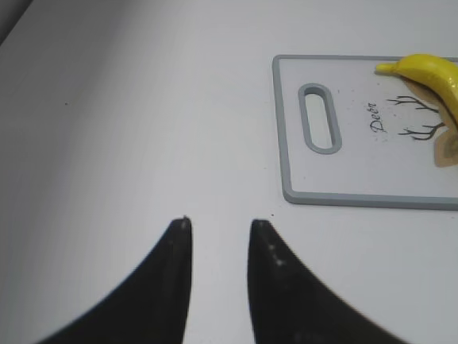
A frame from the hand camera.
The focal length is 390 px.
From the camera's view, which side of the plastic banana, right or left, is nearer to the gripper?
left
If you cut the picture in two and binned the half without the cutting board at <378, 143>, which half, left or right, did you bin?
left
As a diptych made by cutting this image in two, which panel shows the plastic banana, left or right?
right
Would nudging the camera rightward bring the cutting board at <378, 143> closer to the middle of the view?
yes
